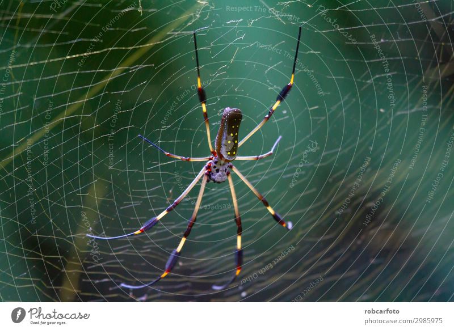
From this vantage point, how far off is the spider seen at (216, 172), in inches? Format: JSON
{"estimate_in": 8.3}
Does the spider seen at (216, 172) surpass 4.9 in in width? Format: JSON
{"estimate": false}
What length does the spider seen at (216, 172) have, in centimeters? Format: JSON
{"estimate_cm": 11.4}
